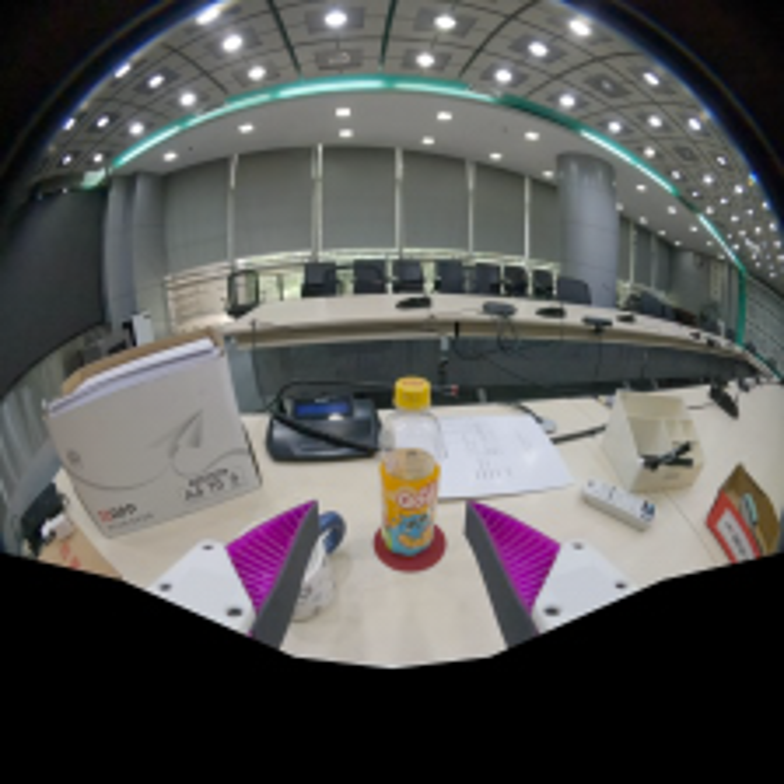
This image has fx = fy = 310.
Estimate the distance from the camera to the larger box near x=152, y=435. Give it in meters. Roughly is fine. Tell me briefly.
0.29m, roughly.

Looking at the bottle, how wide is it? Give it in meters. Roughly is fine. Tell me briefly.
Best guess: 0.05m.

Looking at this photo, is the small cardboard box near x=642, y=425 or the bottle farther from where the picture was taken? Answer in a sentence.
It's the small cardboard box.

